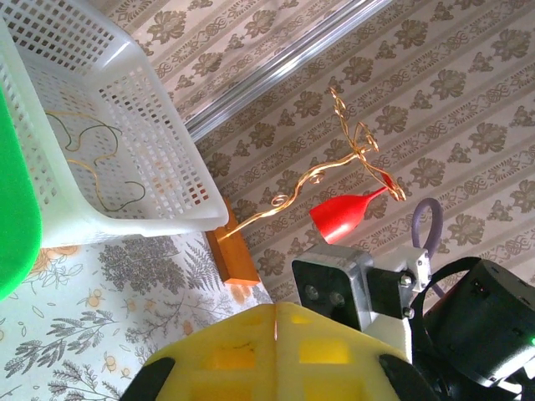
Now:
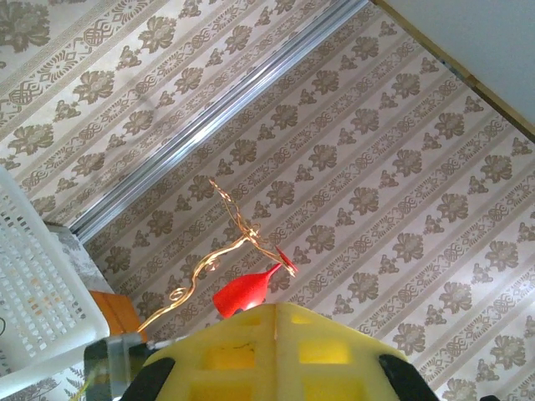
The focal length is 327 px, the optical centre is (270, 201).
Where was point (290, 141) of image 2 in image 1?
[412, 63]
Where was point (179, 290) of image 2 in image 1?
[280, 197]
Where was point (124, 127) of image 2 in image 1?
[246, 27]
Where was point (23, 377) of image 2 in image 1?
[178, 224]
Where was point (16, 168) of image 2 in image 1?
[150, 56]
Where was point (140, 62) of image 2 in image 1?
out of view
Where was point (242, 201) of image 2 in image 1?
[348, 123]
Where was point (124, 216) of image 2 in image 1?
[228, 125]
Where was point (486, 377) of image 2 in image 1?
out of view
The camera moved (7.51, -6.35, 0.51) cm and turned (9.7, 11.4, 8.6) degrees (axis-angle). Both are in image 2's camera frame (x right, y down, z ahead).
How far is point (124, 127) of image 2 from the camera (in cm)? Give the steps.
Match in image 1: (246, 27)
Lens distortion: small
Corrected for the turn = (246, 27) rotated by (-9.7, -11.4, -8.6) degrees = (162, 97)
Disparity in x = 162 - 124 = 38 px
Pixels from centre = 162 - 270 = -108 px
Depth = (focal length * move right - pixels from centre * move ahead) / disparity = (327 * 7.51 - (-108) * 0.51) / 38 = (2455.77 - (-55.08)) / 38 = 2510.85 / 38 = 66.1 cm
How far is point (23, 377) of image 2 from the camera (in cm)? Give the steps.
Match in image 1: (178, 224)
Lens distortion: small
Corrected for the turn = (178, 224) rotated by (-9.7, -11.4, -8.6) degrees = (108, 306)
Disparity in x = 108 - 23 = 85 px
Pixels from centre = 108 - 270 = -162 px
Depth = (focal length * move right - pixels from centre * move ahead) / disparity = (327 * 7.51 - (-162) * 0.51) / 85 = (2455.77 - (-82.62)) / 85 = 2538.39 / 85 = 29.9 cm
